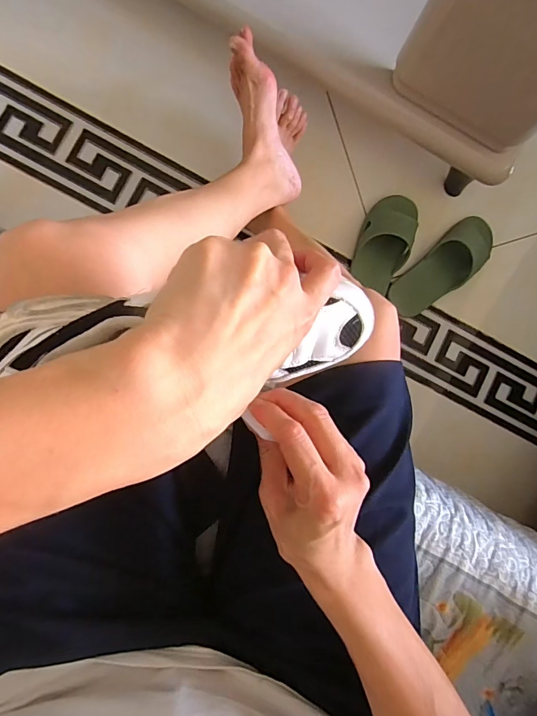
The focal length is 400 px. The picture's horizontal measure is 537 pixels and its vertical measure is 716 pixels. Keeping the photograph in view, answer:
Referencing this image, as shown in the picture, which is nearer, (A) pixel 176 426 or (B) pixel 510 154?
(A) pixel 176 426

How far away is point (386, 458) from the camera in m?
0.346

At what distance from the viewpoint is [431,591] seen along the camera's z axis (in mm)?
420

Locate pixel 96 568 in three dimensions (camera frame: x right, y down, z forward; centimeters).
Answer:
(-13.8, 17.0, 32.1)

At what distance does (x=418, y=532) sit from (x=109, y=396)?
400 millimetres

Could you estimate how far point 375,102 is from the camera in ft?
2.318

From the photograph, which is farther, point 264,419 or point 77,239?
point 77,239

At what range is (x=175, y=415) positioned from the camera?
0.144m

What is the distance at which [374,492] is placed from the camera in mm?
334

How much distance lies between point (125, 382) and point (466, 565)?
438 millimetres

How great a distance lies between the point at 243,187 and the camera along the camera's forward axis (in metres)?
0.536

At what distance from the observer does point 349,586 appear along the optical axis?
0.266 meters

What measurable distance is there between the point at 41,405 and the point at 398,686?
0.932ft

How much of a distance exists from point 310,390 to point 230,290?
0.202 m

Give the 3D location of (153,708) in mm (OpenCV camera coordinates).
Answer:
(-79, 241, 274)

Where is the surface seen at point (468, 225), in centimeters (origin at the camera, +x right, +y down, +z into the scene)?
(38.4, -25.5, 76.5)

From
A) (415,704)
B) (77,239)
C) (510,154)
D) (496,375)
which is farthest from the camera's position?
(496,375)

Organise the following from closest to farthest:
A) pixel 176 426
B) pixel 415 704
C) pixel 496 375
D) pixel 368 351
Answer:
pixel 176 426, pixel 415 704, pixel 368 351, pixel 496 375

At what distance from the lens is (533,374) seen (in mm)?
833

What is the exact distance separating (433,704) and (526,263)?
1.203 metres

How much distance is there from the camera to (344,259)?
79.4 centimetres

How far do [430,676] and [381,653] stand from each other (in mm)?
45

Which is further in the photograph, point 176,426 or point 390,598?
point 390,598
